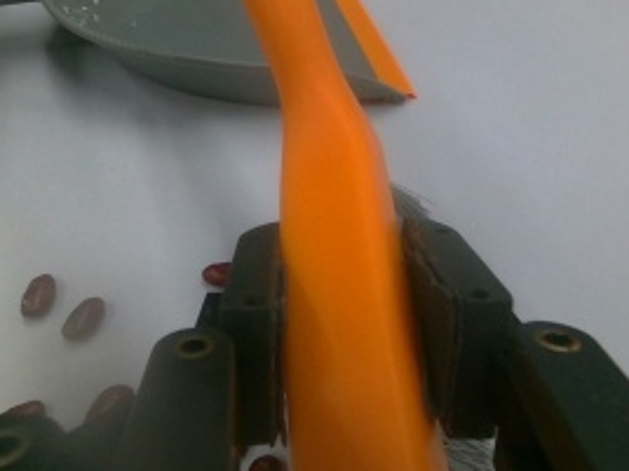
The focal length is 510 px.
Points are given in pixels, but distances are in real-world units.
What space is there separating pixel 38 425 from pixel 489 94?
21.6 cm

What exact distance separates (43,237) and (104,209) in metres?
0.022

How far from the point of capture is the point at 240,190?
0.186 metres

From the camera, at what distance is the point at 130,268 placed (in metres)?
0.164

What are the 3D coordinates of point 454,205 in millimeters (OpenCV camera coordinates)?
(50, -11, 185)

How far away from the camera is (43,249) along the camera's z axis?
16.8cm

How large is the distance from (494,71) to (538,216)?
0.285ft

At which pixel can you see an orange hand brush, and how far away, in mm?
[329, 130], 86 mm

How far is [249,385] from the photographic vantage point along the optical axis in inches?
2.96

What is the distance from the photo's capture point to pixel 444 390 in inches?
3.03

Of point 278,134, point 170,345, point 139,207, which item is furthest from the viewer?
point 278,134

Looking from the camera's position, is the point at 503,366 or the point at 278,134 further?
the point at 278,134

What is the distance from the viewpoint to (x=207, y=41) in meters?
0.241

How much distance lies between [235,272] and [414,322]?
0.031 metres

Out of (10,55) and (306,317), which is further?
(10,55)

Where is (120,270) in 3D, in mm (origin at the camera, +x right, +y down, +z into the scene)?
(-63, 11, 164)

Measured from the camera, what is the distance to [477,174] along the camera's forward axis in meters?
0.195

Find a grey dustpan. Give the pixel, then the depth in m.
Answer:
(153, 24), 0.248 m

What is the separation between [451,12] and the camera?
267 millimetres
